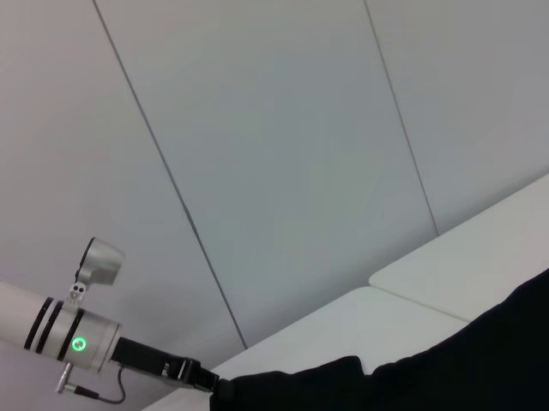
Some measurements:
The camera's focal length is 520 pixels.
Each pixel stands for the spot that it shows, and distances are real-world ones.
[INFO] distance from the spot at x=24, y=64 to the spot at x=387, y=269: 23.3 inches
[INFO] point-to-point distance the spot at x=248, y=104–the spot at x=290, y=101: 2.6 inches
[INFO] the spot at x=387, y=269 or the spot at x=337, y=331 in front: The spot at x=337, y=331
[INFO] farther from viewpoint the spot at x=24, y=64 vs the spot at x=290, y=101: The spot at x=290, y=101
